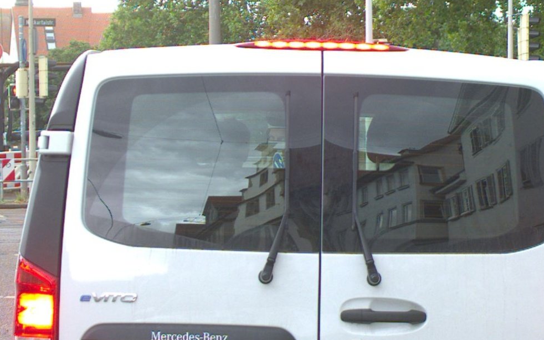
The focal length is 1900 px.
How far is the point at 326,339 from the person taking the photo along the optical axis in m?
5.45

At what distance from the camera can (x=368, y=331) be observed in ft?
17.7

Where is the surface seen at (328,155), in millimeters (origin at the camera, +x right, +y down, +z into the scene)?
(162, -40, 5398)

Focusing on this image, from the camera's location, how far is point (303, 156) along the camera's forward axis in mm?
5478

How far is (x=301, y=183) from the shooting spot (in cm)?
544

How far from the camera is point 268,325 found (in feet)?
17.9

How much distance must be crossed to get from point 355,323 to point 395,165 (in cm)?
46

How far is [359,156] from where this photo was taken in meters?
5.48

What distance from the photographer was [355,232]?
5.41 meters

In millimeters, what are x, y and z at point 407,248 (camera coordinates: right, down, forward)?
(394, 228, 5521)

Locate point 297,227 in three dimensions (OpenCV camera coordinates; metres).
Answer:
(0.07, 0.16, 5.43)

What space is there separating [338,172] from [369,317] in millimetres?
426

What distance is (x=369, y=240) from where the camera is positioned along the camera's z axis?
17.6 feet

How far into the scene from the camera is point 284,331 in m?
5.44
